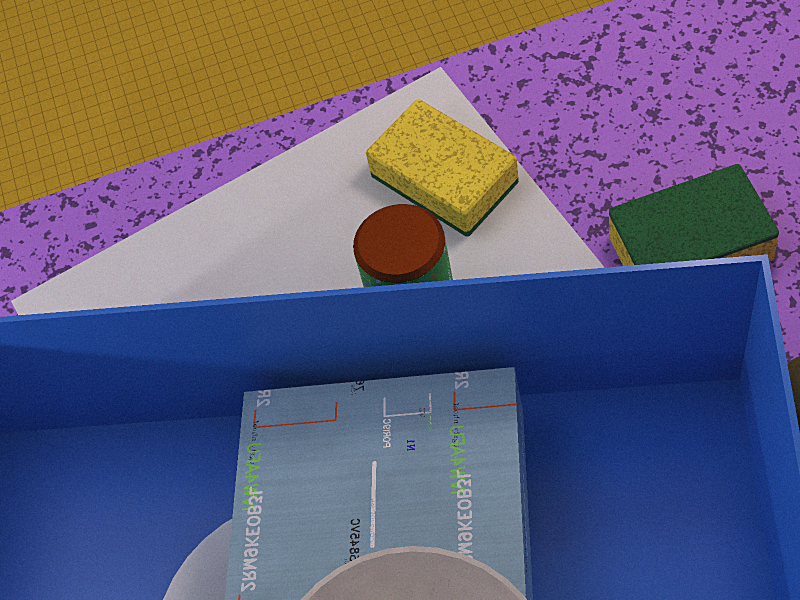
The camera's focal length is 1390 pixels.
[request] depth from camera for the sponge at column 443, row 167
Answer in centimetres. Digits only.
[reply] 111.7
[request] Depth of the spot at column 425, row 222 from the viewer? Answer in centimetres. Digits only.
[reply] 98.8
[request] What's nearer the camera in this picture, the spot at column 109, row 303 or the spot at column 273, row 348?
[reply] spot at column 273, row 348
